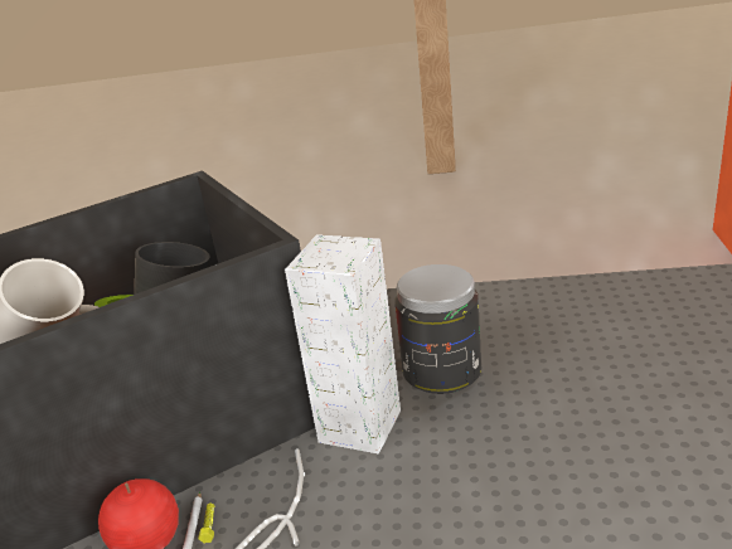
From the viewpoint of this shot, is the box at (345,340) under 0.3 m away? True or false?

False

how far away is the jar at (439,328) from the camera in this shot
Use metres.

0.772 m

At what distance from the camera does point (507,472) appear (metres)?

0.709 m

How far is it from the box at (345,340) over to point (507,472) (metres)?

0.199 m

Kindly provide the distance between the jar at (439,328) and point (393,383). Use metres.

0.075 m

